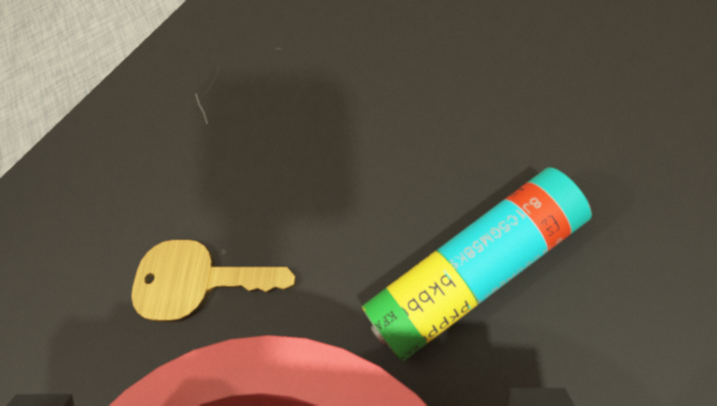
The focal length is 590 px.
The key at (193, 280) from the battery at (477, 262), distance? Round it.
9 cm

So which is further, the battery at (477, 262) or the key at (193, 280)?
the key

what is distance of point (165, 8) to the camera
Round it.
26 cm

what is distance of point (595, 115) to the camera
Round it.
18 cm

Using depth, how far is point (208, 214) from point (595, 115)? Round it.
13 cm

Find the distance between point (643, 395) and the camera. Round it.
15 cm

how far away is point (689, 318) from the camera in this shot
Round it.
15 cm

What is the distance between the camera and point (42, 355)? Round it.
19 cm

